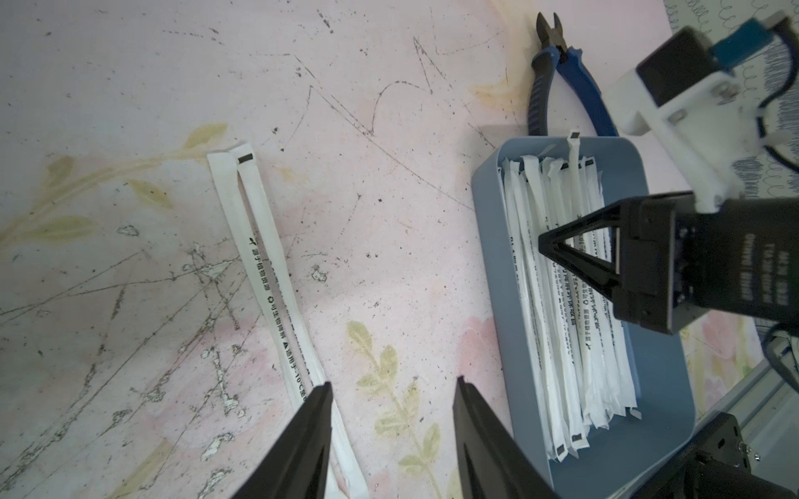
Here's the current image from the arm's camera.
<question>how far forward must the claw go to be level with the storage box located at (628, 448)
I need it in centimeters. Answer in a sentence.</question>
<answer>I'd say 8 cm.</answer>
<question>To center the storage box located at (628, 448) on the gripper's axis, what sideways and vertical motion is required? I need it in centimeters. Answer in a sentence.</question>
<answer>The gripper should go 21 cm to the right and 18 cm down.</answer>
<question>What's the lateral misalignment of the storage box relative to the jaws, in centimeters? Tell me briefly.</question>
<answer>21 cm to the right, roughly.</answer>
